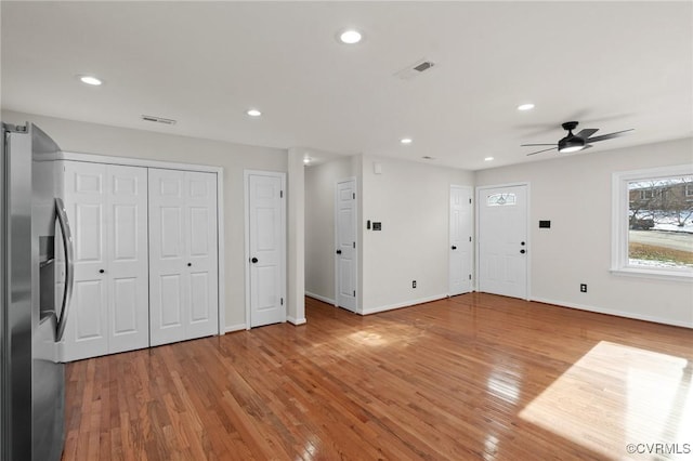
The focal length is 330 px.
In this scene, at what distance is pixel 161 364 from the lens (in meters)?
3.44

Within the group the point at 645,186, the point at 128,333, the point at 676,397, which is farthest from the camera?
the point at 645,186

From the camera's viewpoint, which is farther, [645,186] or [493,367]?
[645,186]

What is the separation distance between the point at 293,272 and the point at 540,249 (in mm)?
4435

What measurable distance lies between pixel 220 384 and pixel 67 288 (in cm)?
161

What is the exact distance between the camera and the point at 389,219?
559 centimetres

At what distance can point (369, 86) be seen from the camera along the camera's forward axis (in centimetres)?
270

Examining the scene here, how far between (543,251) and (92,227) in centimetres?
673

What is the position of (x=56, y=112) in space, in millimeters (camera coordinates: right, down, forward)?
(-2899, -1187, 3291)

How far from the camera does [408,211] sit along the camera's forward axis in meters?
5.88

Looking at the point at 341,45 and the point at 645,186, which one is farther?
the point at 645,186

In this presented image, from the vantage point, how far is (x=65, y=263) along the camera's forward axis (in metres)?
1.82

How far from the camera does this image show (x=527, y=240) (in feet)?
20.1

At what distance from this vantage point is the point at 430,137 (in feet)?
14.3

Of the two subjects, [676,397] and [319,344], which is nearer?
[676,397]

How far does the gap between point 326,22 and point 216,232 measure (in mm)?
3173

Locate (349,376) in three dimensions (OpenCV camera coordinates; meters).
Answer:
(0.03, 1.39, 3.13)

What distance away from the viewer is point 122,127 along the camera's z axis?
377 centimetres

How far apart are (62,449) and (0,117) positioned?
10.2 ft

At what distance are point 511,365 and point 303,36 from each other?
11.4 feet

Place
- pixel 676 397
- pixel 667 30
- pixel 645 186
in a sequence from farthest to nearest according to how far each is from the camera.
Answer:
pixel 645 186 → pixel 676 397 → pixel 667 30

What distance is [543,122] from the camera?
145 inches

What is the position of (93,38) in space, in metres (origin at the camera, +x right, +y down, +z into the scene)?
(-1.55, -1.17, 2.01)
